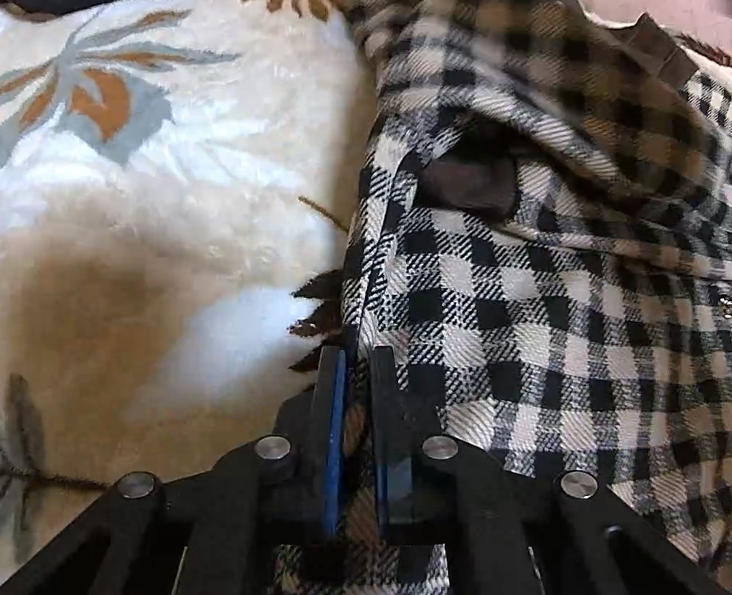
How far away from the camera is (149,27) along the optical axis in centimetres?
19.1

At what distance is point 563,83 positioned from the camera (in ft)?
0.554

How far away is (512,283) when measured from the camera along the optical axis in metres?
0.162

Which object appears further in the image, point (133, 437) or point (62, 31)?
point (62, 31)

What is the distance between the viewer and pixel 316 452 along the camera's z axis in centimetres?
8.3

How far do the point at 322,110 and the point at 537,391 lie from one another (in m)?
0.154

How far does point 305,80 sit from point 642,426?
0.730 feet

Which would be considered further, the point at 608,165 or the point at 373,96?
the point at 373,96

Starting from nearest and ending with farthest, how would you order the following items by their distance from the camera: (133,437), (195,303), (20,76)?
(133,437) → (195,303) → (20,76)

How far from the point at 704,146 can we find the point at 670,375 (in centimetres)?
10.7

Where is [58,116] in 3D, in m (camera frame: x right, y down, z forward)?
(-0.132, -0.073, 0.146)

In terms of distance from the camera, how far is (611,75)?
0.161 m

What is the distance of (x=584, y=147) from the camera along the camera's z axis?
16.8cm

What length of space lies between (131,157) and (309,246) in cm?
7.6

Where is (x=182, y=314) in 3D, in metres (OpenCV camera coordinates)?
(-0.058, 0.006, 0.134)

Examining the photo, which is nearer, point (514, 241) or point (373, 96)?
point (514, 241)

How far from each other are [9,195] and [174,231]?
0.233ft

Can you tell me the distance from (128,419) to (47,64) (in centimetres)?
19.5

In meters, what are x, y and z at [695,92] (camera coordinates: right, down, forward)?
(0.287, -0.166, 0.275)

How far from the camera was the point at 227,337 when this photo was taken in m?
0.138

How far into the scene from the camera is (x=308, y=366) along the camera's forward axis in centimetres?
14.3

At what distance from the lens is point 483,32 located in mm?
176

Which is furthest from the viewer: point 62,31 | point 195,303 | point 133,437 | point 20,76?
point 62,31
